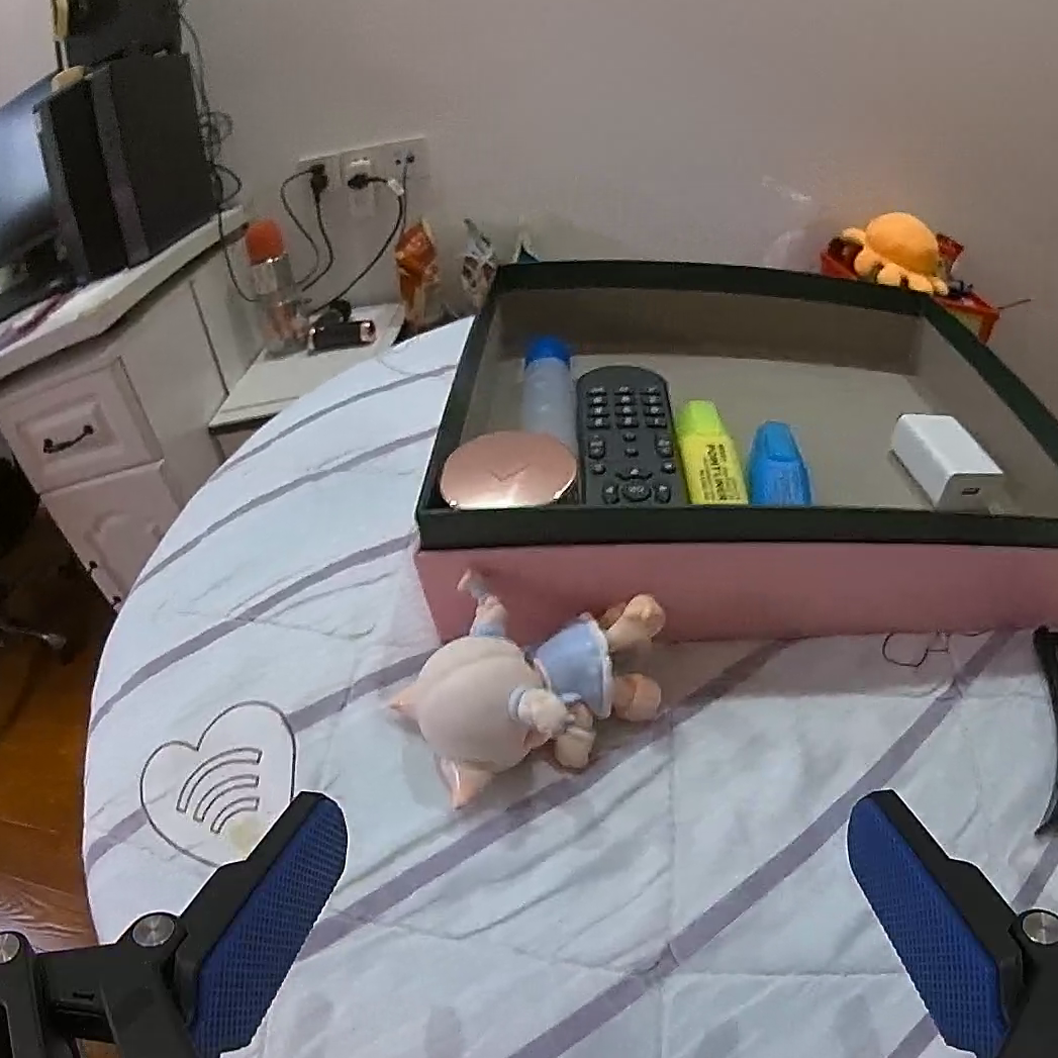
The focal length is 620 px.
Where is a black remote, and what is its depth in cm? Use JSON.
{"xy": [622, 435], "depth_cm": 26.4}
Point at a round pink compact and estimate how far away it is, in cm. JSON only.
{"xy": [507, 473], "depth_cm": 19.1}
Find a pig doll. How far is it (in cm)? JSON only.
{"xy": [521, 708], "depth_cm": 16.2}
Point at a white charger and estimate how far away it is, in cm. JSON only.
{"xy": [945, 459], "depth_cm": 24.9}
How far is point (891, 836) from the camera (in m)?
0.090
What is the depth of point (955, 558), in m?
0.187
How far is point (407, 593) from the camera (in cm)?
22.7
